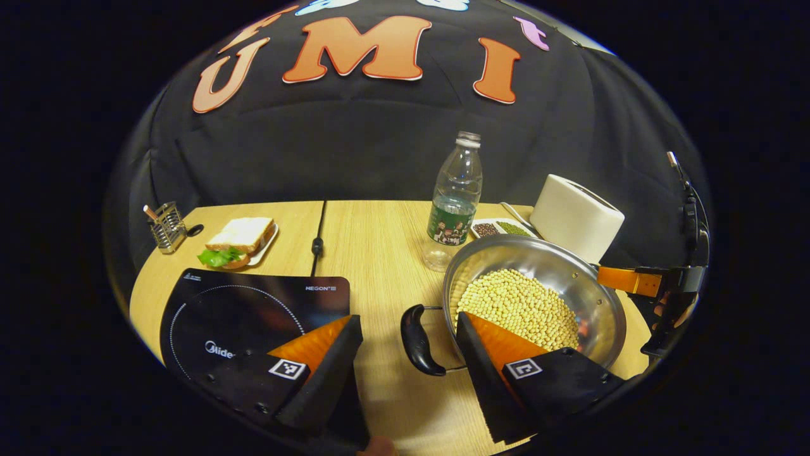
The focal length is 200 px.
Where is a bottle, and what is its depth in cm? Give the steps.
Position in the image: (454, 199)
Edge pixels: (432, 197), (476, 207)
Apparent size = √((476 − 432)² + (207 − 197)²) = 45 px
Real size ≈ 5.9 cm
Distance from the camera = focal length × real size / apparent size = 200 × 5.9 / 45 = 26.2 cm
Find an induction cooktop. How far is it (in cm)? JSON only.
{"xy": [240, 304], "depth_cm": 15.7}
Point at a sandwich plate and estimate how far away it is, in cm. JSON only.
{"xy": [237, 238], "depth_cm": 25.6}
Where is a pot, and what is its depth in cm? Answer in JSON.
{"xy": [557, 278], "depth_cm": 25.9}
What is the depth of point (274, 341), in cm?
13.2
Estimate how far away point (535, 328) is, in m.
0.207
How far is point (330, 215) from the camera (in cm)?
42.8
